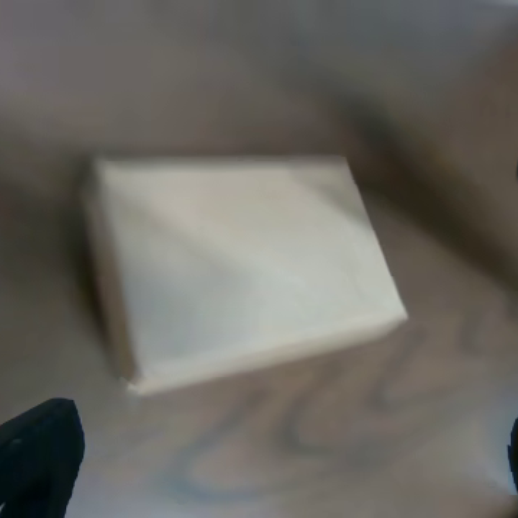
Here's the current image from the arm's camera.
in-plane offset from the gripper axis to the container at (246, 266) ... Left by 3.0 cm, then down by 6.9 cm
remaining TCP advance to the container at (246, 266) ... 20.6 cm
